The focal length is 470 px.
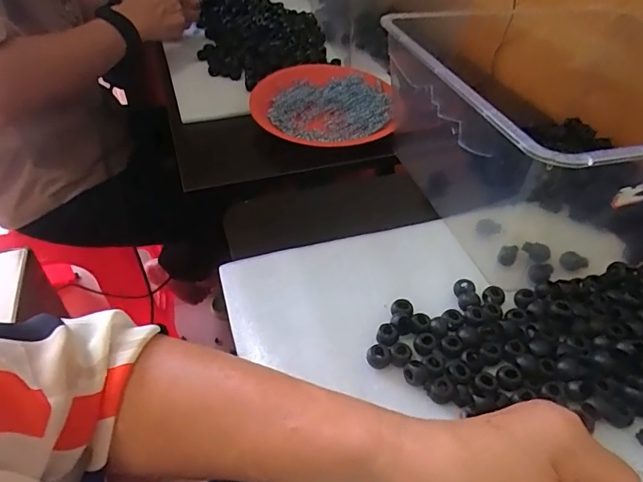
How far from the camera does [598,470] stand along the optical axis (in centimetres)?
22.9

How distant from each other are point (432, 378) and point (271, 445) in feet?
0.415

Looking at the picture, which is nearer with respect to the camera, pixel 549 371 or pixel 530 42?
pixel 549 371

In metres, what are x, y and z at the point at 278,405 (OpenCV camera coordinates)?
(-0.025, 0.095, 0.270)

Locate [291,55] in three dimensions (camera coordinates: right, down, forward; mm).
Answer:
(-43, -269, 679)

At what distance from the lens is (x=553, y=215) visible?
468 mm

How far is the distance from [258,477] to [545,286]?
0.269m

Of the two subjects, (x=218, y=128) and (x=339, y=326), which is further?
(x=218, y=128)

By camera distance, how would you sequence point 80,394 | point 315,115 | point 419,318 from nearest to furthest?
point 80,394, point 419,318, point 315,115

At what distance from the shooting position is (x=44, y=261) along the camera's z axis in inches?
34.30

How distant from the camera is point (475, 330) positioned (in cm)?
35.6

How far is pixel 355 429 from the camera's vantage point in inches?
9.93

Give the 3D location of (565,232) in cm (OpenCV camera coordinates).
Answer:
(24.2, -0.9, 46.2)

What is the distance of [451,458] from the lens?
23.3 cm

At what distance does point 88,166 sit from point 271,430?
0.632 m

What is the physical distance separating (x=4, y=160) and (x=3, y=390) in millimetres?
610

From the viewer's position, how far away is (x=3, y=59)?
558 millimetres

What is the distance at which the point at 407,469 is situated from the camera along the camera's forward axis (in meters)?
0.237

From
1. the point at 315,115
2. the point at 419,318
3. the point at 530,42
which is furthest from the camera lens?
the point at 530,42

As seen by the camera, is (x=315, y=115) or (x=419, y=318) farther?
(x=315, y=115)

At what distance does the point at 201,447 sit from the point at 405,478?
0.114 metres

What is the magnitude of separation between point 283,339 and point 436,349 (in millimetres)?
116

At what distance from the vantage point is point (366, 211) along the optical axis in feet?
1.822
